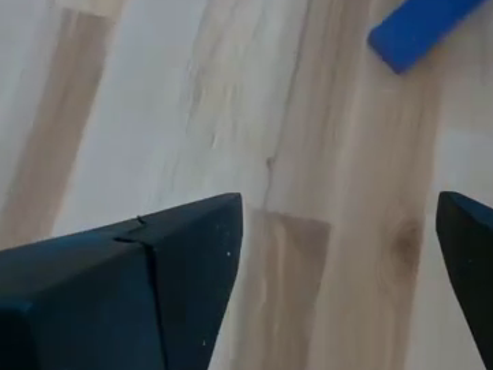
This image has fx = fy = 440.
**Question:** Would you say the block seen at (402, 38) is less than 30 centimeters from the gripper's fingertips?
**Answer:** yes

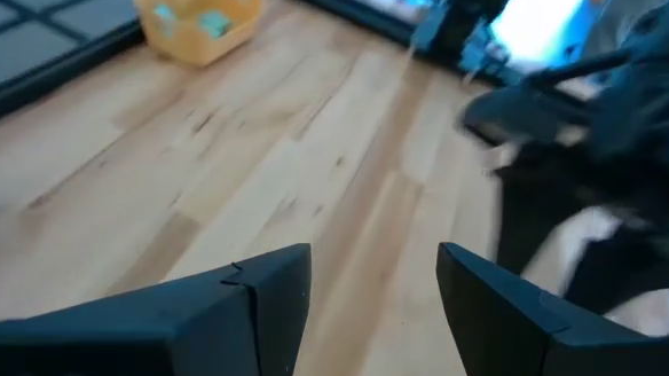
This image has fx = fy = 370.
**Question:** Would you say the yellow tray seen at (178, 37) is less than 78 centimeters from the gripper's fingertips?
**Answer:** yes

